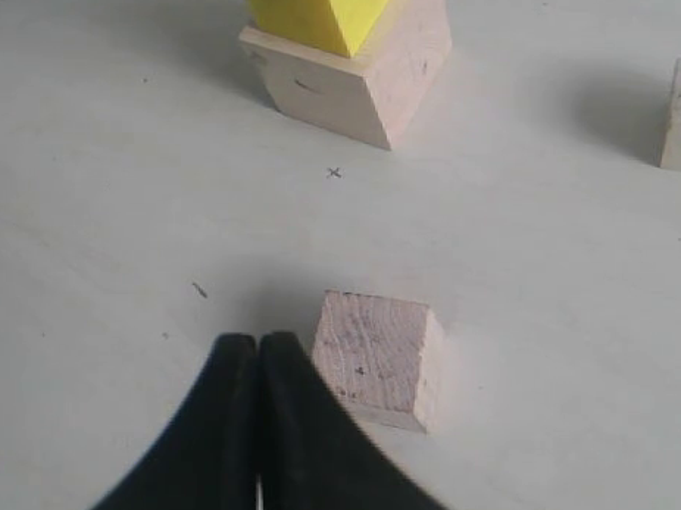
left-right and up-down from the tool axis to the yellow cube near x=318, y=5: 33 mm to the right, 35 mm up
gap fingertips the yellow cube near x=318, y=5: 248 mm
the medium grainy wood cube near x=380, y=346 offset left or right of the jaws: 59 mm to the right
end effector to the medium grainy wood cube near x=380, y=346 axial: 179 mm
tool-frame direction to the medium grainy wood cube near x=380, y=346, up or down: down
